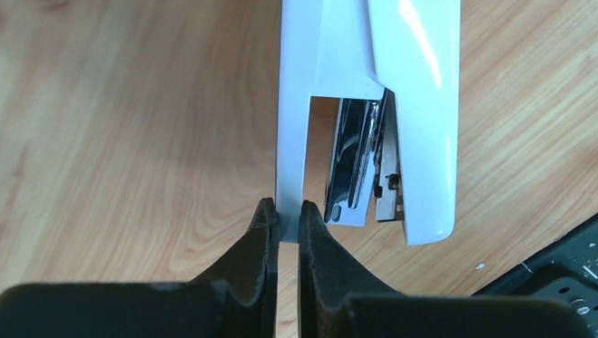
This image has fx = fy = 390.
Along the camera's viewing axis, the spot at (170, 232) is 0.187 metres out.
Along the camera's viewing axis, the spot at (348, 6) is 0.096 metres out.
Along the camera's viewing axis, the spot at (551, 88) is 0.155 metres out.
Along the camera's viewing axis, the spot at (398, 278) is 0.229 metres out.
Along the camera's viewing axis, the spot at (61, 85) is 0.135 metres out.
